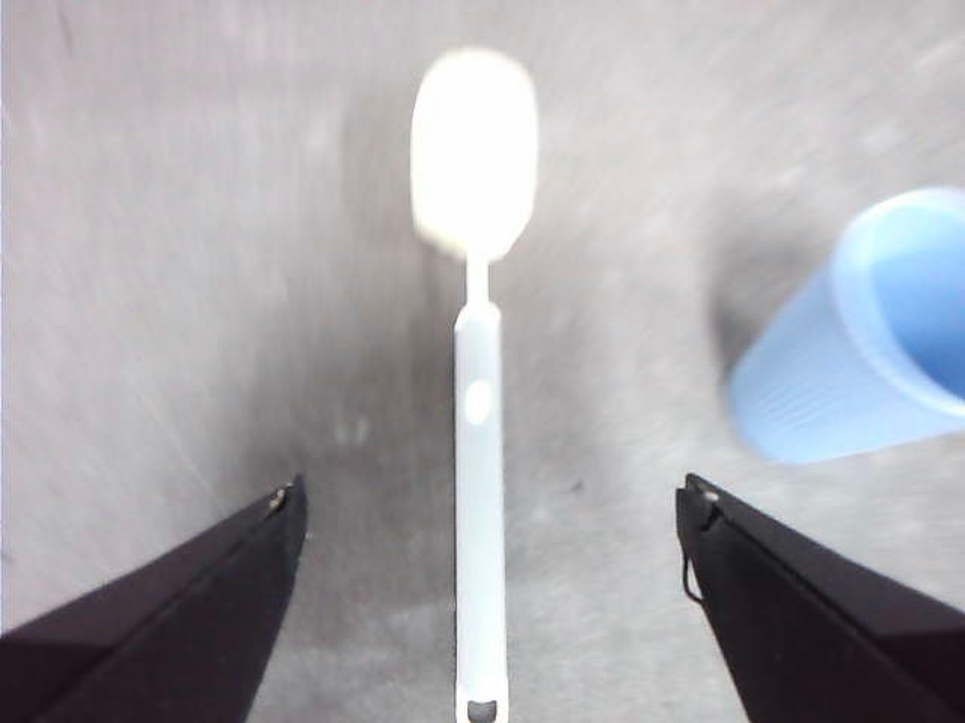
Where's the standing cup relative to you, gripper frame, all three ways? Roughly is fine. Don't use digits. Twelve centimetres to the right, zero centimetres up and nine centimetres forward
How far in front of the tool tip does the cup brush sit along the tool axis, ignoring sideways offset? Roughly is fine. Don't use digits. Fourteen centimetres
